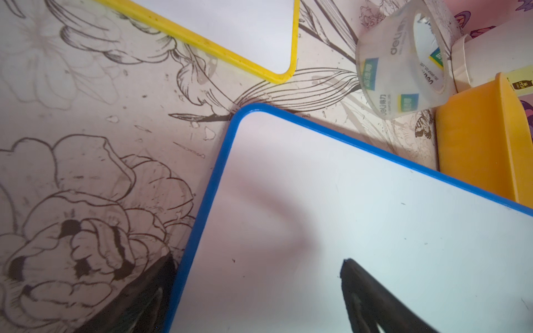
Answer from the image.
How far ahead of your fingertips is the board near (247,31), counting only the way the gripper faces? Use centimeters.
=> About 8.7 centimeters.
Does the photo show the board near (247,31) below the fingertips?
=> No.
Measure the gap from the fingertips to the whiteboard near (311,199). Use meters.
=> Roughly 0.054 meters.
